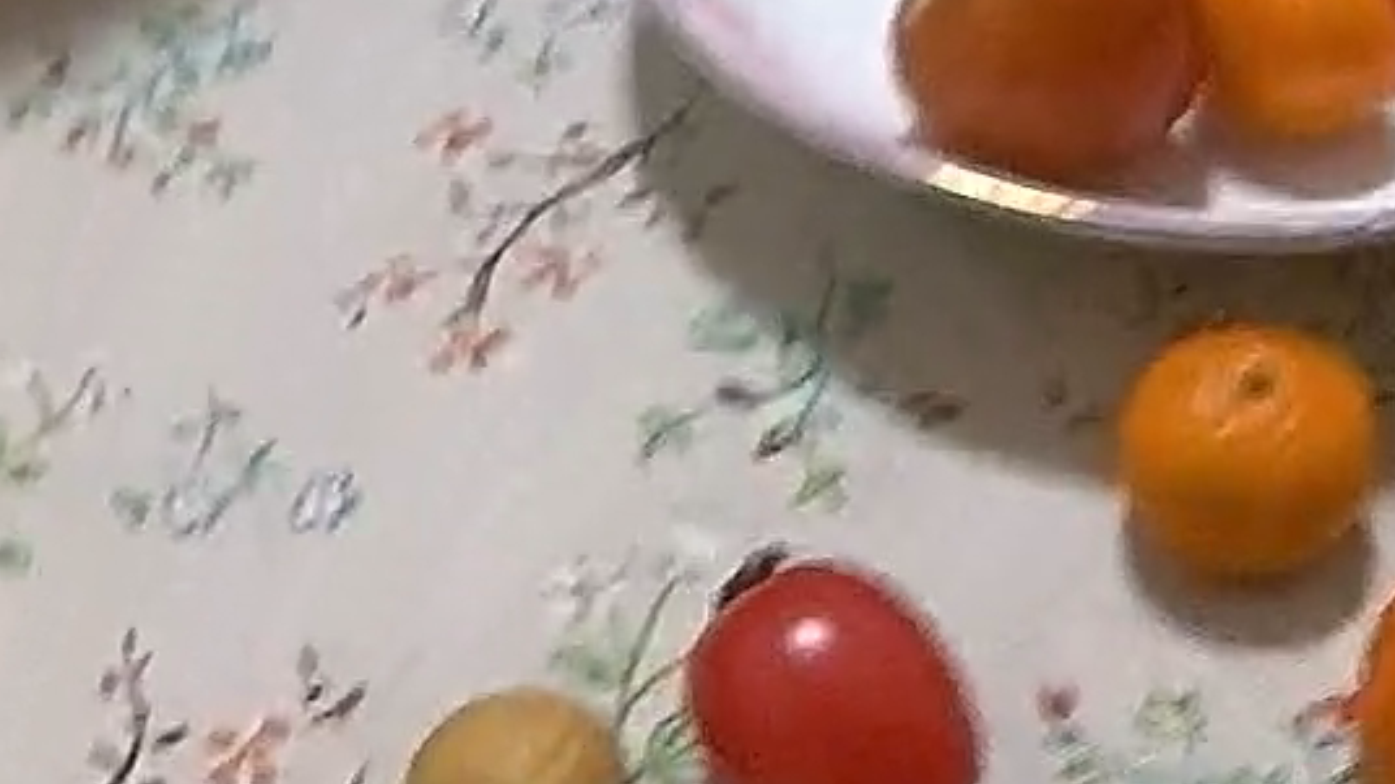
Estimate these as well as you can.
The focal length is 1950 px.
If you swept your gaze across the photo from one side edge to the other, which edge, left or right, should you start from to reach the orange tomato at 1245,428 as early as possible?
Right
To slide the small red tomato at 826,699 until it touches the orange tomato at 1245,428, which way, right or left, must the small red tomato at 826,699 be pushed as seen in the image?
Right
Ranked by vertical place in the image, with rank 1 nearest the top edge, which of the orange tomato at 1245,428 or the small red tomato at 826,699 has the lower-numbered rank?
The orange tomato
